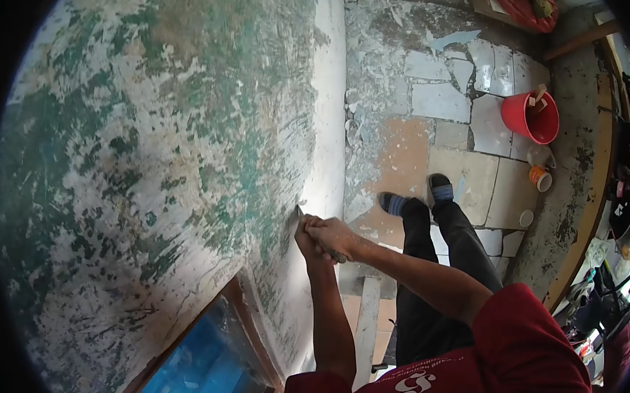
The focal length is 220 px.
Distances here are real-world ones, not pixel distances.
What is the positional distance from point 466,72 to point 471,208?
0.729 m

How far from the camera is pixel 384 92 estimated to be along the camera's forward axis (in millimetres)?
942

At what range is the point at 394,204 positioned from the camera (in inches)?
41.69

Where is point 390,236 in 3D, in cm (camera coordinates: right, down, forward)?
(42.9, 23.0, 119.7)

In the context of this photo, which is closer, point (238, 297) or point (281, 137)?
point (238, 297)

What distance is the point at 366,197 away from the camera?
1.151 m

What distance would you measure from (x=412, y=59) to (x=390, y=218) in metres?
0.847

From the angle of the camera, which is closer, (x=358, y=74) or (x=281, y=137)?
(x=281, y=137)

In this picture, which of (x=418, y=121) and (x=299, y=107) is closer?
(x=299, y=107)

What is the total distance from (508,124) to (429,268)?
108.9cm

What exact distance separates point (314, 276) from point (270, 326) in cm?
15.5

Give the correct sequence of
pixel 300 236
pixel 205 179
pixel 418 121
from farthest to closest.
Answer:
pixel 418 121 → pixel 300 236 → pixel 205 179

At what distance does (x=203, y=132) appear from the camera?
0.745 ft

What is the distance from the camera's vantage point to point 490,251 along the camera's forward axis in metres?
1.039

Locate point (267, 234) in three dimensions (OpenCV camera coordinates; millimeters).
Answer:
(-89, 71, 400)

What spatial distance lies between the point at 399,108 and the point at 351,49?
0.390m

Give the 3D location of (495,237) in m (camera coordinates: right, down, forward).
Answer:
(1.091, 0.240, 0.993)

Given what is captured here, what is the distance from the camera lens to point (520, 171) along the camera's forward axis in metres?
0.830

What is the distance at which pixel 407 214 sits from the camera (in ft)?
3.297

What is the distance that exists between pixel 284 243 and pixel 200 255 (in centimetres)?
25.3

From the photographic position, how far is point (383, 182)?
109.8 cm

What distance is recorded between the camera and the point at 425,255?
28.83 inches

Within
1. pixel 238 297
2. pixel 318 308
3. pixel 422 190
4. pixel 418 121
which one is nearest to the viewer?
pixel 238 297
